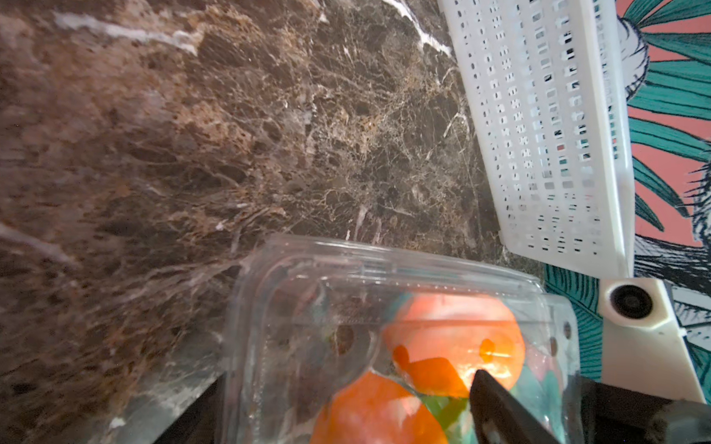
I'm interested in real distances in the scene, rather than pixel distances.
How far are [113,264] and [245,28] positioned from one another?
0.111 metres

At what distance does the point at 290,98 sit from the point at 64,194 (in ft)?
0.324

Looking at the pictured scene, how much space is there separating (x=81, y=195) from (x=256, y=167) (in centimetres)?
6.2

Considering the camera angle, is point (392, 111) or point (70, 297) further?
point (392, 111)

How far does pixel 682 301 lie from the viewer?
402 millimetres

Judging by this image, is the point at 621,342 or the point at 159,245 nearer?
the point at 159,245

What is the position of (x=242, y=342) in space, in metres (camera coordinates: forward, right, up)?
(0.122, -0.049, -0.049)

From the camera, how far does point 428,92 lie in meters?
0.245

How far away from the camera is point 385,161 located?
0.655 feet

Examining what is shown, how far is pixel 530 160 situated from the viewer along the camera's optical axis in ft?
0.838

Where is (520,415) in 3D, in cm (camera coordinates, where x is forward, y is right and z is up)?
(7.2, 4.2, -4.6)

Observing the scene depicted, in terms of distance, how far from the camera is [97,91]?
0.315 ft

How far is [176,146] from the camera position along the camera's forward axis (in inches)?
4.39

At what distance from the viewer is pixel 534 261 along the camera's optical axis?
41.4 centimetres

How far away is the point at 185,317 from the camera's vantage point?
10.9cm

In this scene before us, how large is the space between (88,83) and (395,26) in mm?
197

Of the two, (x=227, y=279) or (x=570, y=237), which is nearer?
(x=227, y=279)
